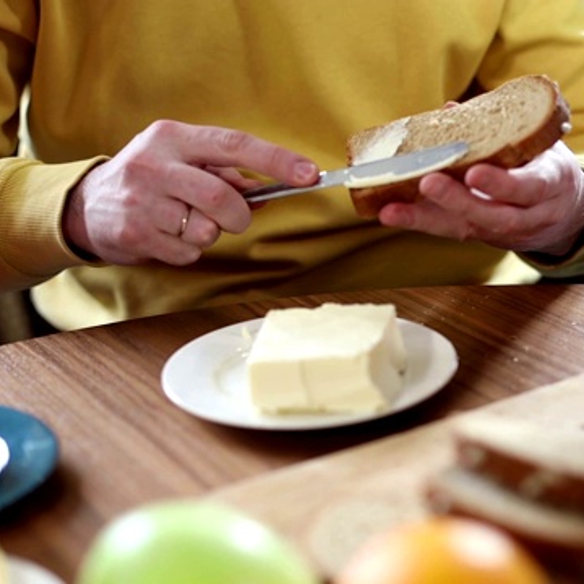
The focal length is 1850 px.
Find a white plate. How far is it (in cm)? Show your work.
Position in the image: (229, 390)
Edge pixels: (164, 383), (456, 367)
Apparent size = sqrt((456 - 164)**2 + (383 - 367)**2) = 292 px
Physical size ~ 16.9 cm
Distance = focal length * physical size / apparent size = 1850 * 16.9 / 292 = 107.1 cm
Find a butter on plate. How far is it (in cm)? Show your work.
Position in the image: (326, 360)
Edge pixels: (247, 369), (404, 351)
Apparent size = sqrt((404 - 247)**2 + (369 - 351)**2) = 158 px
Physical size ~ 8.7 cm
Distance = focal length * physical size / apparent size = 1850 * 8.7 / 158 = 101.9 cm
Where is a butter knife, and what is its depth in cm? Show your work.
Position in the image: (370, 172)
Edge pixels: (245, 198), (469, 148)
Apparent size = sqrt((469 - 245)**2 + (198 - 148)**2) = 230 px
Physical size ~ 14.0 cm
Distance = focal length * physical size / apparent size = 1850 * 14.0 / 230 = 112.6 cm
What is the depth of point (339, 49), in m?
1.304
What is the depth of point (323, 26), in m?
1.292
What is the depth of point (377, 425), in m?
1.026
